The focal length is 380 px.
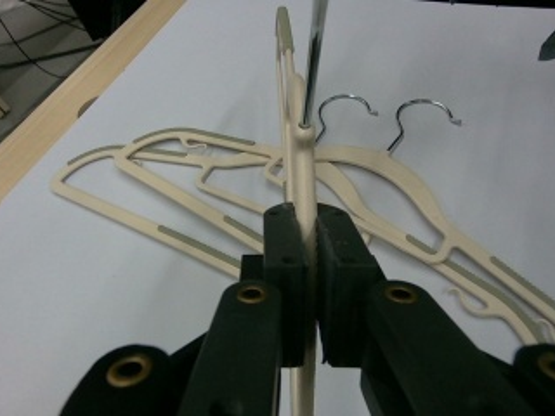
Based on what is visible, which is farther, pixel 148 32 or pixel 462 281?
pixel 148 32

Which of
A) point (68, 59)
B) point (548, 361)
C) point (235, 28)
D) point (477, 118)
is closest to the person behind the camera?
point (548, 361)

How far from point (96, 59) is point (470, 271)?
1.677 ft

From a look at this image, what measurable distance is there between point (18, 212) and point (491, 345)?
0.40 metres

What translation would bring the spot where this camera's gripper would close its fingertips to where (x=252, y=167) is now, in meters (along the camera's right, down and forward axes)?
(-0.030, -0.044, 0.219)

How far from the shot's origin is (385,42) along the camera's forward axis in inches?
15.84

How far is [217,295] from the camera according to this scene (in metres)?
0.27

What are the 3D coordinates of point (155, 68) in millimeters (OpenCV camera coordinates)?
(-142, -162, 433)

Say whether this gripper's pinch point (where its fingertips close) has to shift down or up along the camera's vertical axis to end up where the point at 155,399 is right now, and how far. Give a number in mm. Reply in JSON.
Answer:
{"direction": "down", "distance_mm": 19}

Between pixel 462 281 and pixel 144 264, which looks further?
pixel 144 264

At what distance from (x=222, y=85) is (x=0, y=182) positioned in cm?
26.1

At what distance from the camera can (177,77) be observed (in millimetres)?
417

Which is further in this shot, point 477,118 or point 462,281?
point 477,118

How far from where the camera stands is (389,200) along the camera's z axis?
0.973ft

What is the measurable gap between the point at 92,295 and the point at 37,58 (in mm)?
1952

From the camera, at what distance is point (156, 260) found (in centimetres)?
29.5

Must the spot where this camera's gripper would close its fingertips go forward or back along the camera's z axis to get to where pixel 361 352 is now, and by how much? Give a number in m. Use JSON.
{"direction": "back", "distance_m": 0.032}

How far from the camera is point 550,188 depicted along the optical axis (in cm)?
28.5

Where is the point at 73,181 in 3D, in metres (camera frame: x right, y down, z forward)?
(-0.193, -0.026, 0.353)

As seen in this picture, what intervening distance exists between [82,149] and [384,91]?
30.4cm

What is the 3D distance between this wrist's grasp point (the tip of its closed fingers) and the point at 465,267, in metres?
0.19

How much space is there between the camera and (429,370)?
0.05 m

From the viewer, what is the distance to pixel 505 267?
10.03 inches

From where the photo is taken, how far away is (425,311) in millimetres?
68

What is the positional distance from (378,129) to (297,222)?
0.26 meters

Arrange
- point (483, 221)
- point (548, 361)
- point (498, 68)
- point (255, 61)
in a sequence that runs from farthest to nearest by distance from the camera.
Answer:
point (255, 61) → point (498, 68) → point (483, 221) → point (548, 361)

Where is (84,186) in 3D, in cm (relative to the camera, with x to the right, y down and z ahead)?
(-18.0, -2.0, 34.7)
